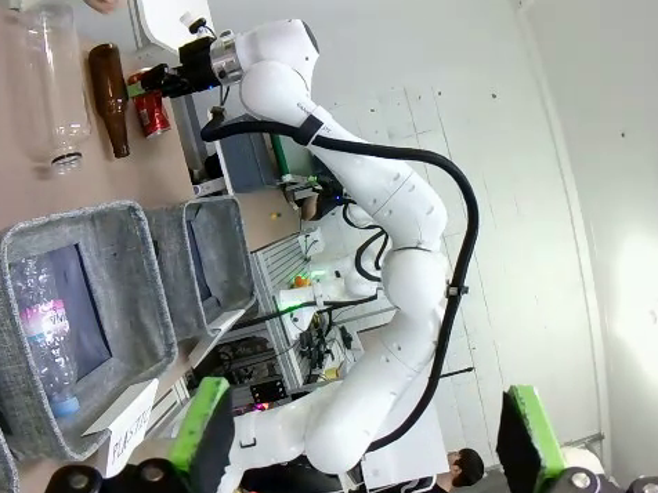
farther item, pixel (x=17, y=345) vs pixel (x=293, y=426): pixel (x=293, y=426)
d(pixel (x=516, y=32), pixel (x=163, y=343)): 328.4 centimeters
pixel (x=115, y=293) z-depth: 63.7 centimeters
